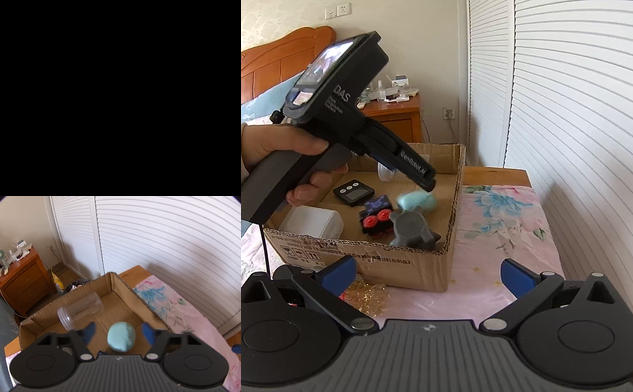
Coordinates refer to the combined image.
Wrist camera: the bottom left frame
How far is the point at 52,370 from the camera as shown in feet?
0.14

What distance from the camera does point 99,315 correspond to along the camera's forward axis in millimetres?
248

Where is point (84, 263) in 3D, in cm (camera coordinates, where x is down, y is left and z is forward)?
(-31.4, 31.7, 96.8)

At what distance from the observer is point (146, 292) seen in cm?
29.4

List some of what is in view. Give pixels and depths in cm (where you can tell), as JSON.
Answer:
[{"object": "wooden nightstand", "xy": [22, 277]}, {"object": "cardboard box", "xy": [114, 280], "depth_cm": 25.1}, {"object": "pale blue ball", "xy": [121, 337], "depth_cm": 18.0}, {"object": "clear jar", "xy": [79, 310]}]

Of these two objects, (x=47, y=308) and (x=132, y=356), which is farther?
(x=47, y=308)

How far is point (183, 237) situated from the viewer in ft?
0.89

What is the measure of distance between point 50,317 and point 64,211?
910 mm

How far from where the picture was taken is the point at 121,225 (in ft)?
1.32

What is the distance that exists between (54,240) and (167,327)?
1.38m

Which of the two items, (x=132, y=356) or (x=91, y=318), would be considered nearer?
(x=132, y=356)

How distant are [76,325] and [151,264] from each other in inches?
14.48

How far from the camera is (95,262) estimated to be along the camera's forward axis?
80.3 centimetres

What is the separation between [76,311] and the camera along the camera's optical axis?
0.21m

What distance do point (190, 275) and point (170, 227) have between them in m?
0.18

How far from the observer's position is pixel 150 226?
12.75 inches

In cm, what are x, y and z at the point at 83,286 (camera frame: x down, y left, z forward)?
(-2.3, 7.3, 22.0)

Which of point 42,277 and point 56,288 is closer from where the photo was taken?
point 42,277
